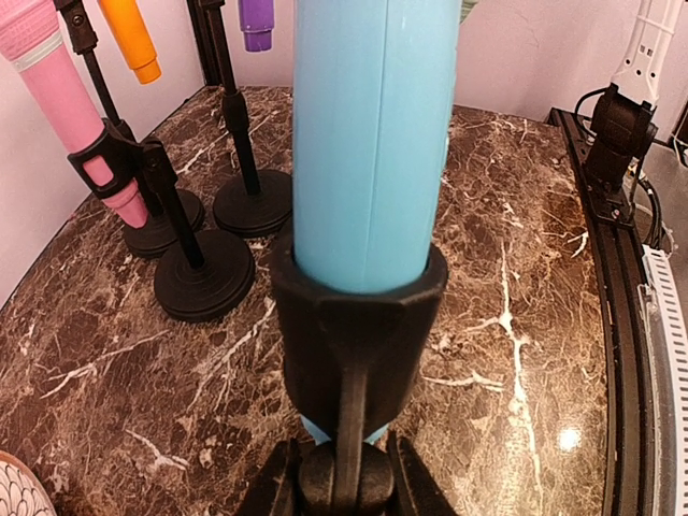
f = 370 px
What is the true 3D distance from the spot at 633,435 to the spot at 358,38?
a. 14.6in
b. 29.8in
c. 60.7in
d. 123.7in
a
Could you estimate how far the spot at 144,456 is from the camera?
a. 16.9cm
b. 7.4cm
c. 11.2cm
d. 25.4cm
d
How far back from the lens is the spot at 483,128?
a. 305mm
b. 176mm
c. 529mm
c
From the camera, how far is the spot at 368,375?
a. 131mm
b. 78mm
b
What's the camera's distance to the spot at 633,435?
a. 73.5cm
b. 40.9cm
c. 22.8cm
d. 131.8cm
c
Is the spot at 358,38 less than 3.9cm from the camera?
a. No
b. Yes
a
